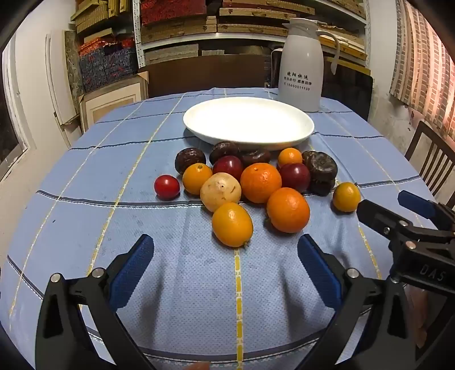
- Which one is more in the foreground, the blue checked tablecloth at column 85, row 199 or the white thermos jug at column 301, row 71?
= blue checked tablecloth
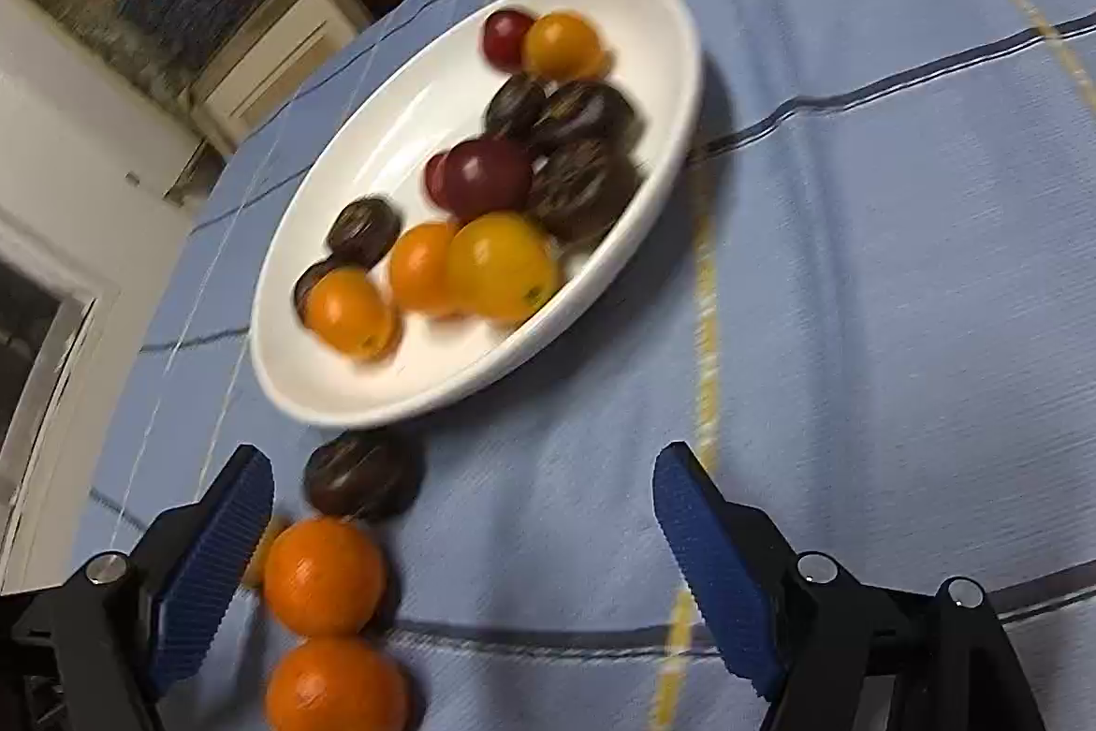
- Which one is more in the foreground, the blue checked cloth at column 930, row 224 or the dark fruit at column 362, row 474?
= blue checked cloth
